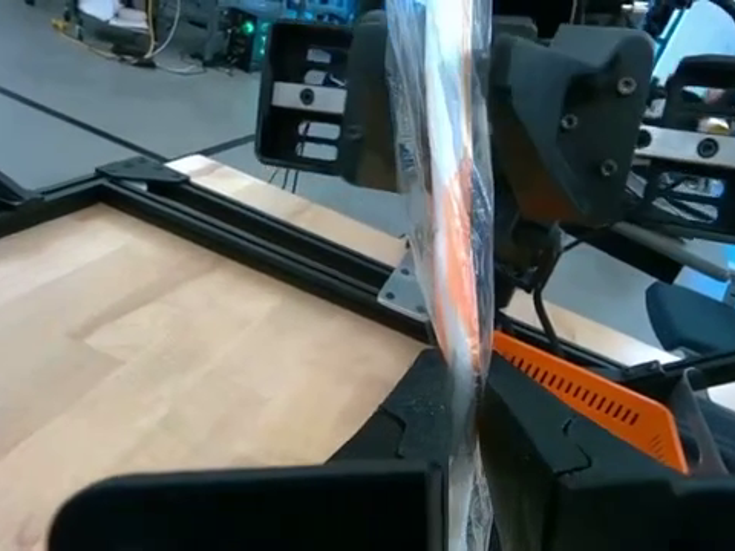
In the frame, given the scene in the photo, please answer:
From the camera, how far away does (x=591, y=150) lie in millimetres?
147

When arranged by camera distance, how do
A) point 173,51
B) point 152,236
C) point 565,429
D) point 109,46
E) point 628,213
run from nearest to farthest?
point 565,429 < point 628,213 < point 152,236 < point 109,46 < point 173,51

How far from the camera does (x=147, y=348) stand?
0.349 m

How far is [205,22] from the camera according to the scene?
4087 mm

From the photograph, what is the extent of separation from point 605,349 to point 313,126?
438 mm

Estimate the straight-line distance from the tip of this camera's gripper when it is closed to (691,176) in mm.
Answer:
117

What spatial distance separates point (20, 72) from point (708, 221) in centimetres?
372.2

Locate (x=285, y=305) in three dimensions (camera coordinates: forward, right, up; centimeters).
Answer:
(43.0, -6.8, -2.5)

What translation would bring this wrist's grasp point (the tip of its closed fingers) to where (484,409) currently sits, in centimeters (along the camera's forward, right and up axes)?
(-1.7, 0.1, -0.5)

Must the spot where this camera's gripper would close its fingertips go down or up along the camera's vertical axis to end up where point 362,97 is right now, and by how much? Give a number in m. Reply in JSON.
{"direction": "up", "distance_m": 0.078}

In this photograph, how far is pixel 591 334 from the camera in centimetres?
53.5

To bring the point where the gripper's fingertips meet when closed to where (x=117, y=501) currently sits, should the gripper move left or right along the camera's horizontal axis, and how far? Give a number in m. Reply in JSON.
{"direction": "left", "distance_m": 0.039}

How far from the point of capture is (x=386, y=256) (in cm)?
54.5

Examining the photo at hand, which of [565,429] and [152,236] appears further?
[152,236]

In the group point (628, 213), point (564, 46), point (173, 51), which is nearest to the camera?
point (564, 46)

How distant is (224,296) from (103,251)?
0.104 metres

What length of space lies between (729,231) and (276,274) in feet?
1.198

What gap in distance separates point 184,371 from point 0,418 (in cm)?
9.6

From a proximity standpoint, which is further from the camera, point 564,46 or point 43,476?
point 43,476

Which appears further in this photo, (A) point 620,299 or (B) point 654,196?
(A) point 620,299

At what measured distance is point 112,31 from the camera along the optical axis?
3.810 m

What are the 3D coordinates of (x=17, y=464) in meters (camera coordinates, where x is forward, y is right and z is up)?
(0.262, -0.173, -0.094)

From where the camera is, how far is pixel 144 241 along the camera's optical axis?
17.80 inches

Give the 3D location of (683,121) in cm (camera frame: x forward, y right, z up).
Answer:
(16.0, 10.9, 5.3)

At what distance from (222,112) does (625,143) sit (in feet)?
11.895

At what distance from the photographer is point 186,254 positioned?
1.484ft

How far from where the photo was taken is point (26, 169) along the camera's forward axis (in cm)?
215.5
